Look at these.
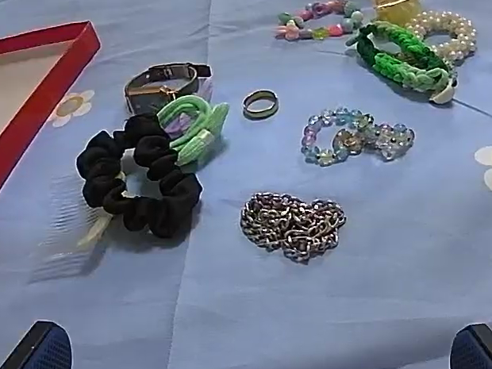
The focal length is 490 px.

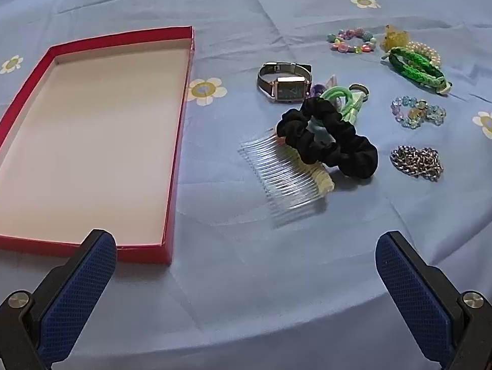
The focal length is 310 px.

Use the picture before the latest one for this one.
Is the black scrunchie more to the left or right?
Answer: Left
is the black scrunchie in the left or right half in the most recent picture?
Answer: Right
